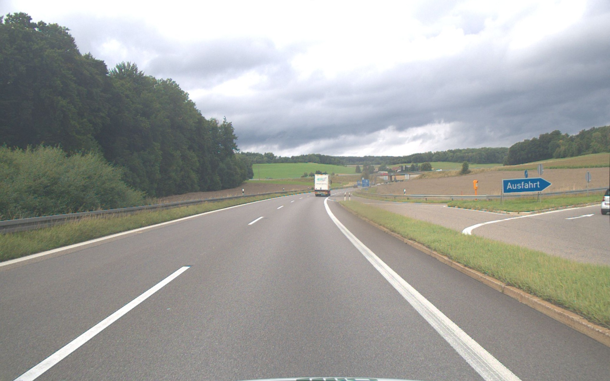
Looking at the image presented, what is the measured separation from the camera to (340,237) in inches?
648

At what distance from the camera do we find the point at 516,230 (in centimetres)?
1897

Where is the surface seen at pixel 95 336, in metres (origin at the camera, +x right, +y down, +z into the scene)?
(-2.20, 1.46, 5.27)

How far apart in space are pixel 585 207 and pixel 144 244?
96.2 feet

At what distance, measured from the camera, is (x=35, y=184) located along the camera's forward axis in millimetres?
16035

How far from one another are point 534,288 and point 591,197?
33.6 m

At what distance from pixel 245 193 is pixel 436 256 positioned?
143ft

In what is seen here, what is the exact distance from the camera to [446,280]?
8.89 m

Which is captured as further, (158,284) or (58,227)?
(58,227)

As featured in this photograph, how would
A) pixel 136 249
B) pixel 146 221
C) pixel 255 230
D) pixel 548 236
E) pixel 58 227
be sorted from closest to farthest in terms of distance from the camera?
pixel 136 249, pixel 58 227, pixel 548 236, pixel 255 230, pixel 146 221

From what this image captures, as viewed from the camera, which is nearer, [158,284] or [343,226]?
[158,284]

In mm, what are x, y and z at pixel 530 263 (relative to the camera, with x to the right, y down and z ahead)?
(3733, 1228, 8680)

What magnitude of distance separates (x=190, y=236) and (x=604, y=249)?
463 inches

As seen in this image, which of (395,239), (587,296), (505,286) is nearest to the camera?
(587,296)

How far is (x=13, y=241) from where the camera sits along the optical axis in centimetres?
1148

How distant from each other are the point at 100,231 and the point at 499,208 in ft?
79.6

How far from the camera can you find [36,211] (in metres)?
16.1

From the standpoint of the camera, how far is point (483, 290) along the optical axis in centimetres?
791

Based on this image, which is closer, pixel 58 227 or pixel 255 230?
pixel 58 227

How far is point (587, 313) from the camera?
19.0 feet

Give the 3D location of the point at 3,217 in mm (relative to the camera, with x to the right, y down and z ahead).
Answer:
(-7841, 743, 13121)

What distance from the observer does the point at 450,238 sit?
13033mm

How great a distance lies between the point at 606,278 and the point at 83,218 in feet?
48.2
